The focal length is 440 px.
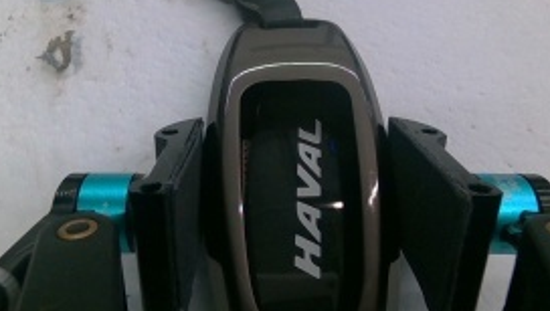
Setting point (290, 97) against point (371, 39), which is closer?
point (290, 97)

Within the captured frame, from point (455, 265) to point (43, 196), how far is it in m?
0.096

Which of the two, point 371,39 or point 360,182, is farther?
point 371,39

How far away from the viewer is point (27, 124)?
0.118m

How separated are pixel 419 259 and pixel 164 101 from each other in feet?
0.255

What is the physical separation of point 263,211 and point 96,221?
33mm

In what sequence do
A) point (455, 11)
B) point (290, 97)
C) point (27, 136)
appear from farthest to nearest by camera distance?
point (455, 11) → point (27, 136) → point (290, 97)

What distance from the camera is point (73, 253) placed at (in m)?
0.061

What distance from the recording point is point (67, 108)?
12.1cm

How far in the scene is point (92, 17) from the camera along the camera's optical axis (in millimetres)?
135

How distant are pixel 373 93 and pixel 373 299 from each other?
0.143ft

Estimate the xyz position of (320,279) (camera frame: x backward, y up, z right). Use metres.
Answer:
(-0.084, -0.023, 0.009)

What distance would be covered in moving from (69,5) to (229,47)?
6.8 cm

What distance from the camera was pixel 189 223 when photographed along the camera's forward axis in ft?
0.265

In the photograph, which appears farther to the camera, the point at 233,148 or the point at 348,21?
the point at 348,21

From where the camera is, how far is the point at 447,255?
7.5cm

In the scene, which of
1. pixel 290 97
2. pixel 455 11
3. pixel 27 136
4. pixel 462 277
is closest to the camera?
pixel 462 277

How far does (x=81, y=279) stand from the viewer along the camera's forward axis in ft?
0.187

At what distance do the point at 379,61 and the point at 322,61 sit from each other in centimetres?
3.9

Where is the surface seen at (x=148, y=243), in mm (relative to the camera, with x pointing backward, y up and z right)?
(-72, -15, -21)

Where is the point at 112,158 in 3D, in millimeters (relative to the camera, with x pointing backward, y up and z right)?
(-114, -1, -43)

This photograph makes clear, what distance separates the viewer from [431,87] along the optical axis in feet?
0.411

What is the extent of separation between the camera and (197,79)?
125 mm
